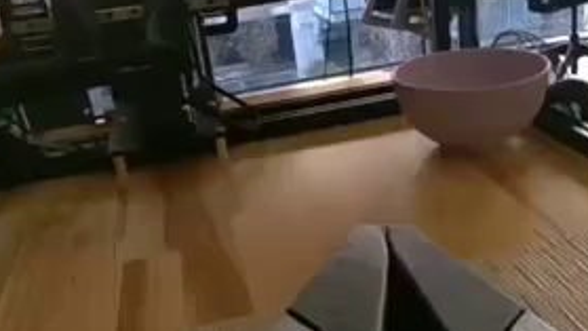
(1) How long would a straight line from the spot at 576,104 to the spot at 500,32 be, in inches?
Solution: approximately 115.3 in
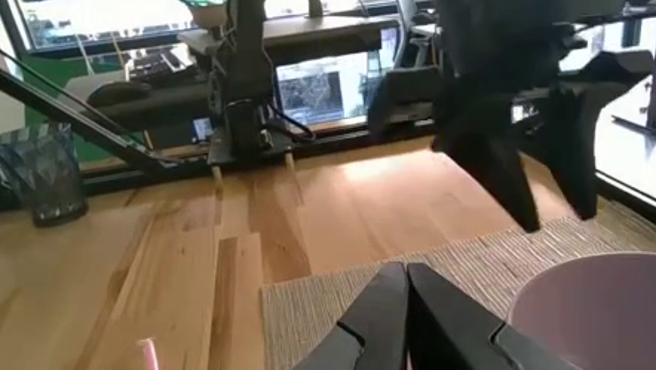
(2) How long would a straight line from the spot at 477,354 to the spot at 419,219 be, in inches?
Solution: approximately 18.0 in
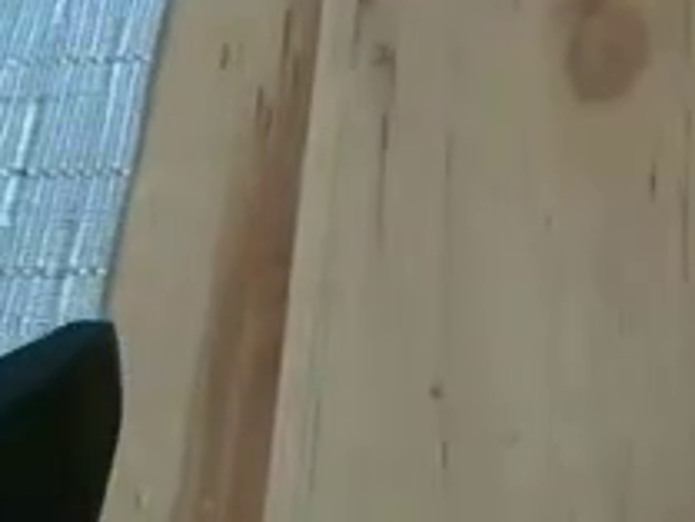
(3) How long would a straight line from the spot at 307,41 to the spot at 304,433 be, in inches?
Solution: approximately 3.8 in
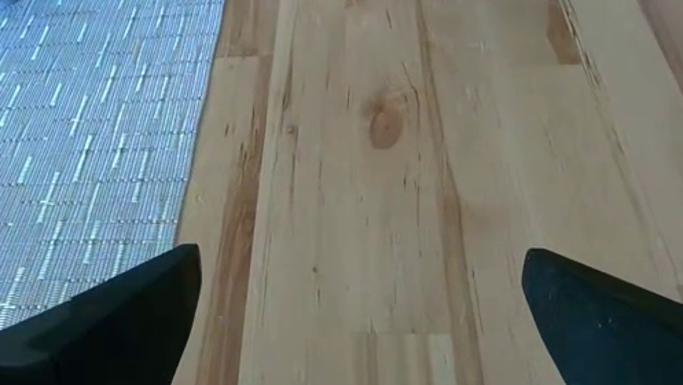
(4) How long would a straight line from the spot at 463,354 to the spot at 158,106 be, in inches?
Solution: approximately 8.5 in
